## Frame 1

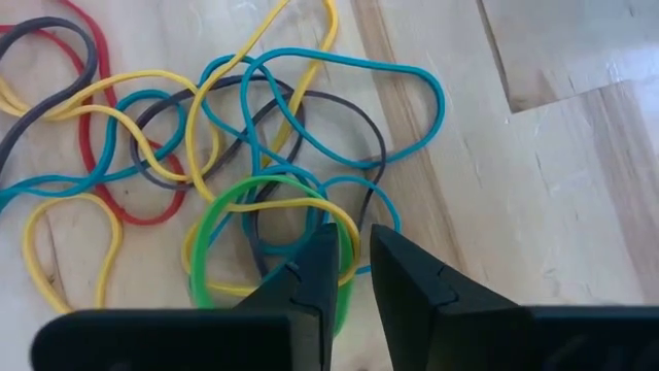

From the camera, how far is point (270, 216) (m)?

0.121 meters

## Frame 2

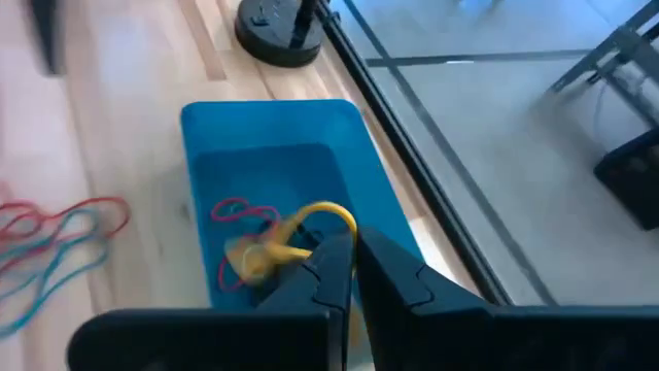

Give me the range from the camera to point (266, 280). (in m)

0.296 meters

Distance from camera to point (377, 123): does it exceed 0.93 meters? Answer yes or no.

No

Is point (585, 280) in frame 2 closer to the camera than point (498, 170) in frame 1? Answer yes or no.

No

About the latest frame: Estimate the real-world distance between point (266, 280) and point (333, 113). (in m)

0.202 meters

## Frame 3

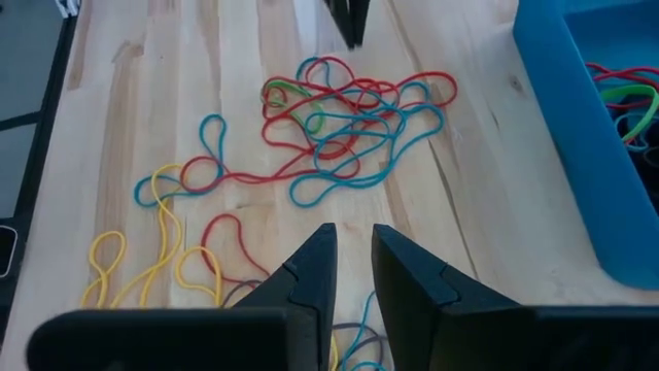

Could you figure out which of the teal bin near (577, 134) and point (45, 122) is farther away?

Point (45, 122)

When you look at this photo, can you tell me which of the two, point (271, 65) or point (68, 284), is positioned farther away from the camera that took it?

Point (271, 65)

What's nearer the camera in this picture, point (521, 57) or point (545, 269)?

Point (545, 269)

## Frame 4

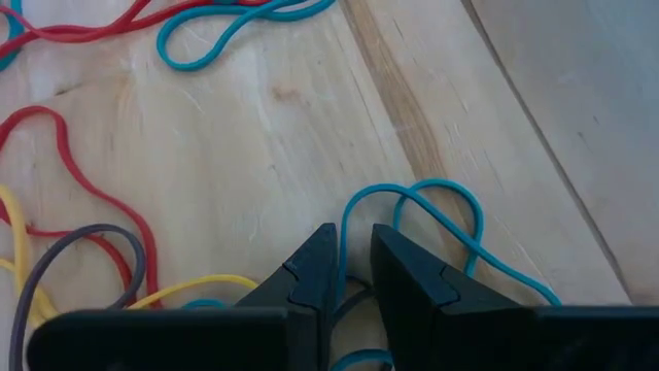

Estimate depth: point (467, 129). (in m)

0.115 meters

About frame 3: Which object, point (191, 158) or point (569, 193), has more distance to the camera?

Point (191, 158)

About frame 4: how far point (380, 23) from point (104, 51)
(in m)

0.113 meters

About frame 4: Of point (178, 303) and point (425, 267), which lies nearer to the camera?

Point (425, 267)

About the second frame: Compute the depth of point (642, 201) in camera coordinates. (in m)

1.989 meters

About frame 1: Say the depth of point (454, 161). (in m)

0.119 meters

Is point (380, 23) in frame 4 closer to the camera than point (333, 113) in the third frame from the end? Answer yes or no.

Yes

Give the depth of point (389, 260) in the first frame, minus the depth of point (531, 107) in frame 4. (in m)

-0.030 meters

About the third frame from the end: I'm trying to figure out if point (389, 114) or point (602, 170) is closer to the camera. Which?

Point (389, 114)

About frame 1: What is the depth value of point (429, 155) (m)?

0.120 meters

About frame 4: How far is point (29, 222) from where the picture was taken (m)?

0.121 meters

